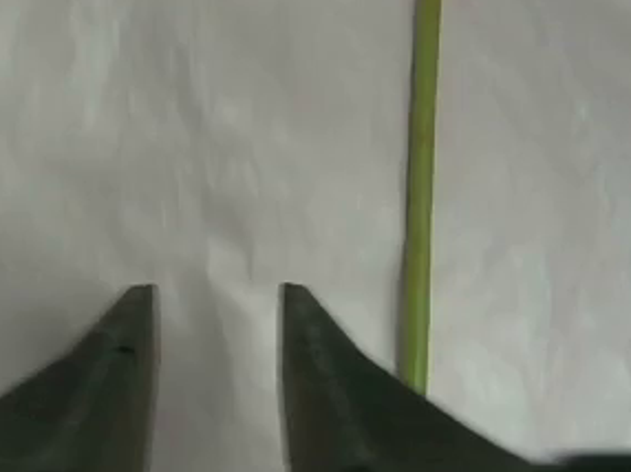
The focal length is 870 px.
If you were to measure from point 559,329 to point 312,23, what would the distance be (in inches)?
3.32

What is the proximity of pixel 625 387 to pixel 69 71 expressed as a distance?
136 mm

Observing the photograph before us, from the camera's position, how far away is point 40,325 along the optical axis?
0.168 metres

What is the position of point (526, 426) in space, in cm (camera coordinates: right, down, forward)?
(4.4, 4.0, 18.9)

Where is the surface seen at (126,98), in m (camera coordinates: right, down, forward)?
(-0.039, -0.028, 0.175)

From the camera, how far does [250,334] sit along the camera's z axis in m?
0.177

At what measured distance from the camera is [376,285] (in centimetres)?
18.4

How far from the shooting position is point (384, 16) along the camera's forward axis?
0.619 feet

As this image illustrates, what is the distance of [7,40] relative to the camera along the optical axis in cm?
17.0

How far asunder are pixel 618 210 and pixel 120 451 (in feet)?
0.450

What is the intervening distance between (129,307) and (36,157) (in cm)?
5.5

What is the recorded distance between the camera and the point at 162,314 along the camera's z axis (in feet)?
0.570

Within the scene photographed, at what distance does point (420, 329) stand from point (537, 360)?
0.089ft

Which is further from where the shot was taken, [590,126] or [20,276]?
[590,126]

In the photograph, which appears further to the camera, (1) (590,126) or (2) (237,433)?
(1) (590,126)

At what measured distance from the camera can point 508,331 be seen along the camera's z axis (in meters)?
0.190

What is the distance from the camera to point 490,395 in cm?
18.8

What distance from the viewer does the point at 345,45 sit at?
18.6 cm

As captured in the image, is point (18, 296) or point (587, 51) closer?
point (18, 296)

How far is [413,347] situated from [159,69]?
7.8 centimetres

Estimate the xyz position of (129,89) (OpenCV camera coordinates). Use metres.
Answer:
(-0.039, -0.030, 0.175)
